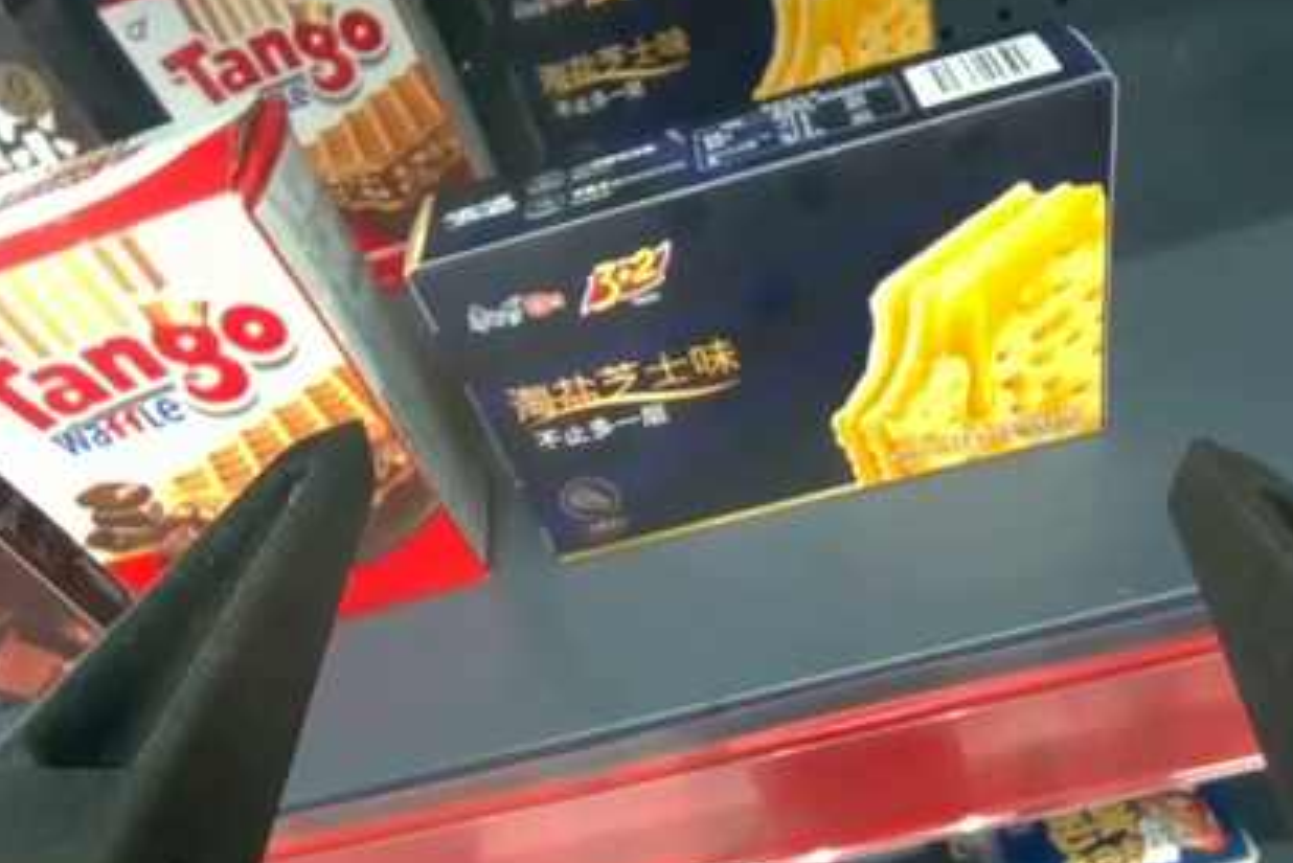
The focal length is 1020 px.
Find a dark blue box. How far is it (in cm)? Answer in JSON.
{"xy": [767, 324], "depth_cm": 25.1}
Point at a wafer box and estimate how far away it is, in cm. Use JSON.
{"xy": [98, 359], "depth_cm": 22.5}
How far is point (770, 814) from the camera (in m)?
0.26
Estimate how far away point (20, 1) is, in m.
0.35
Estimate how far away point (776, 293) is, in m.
0.24
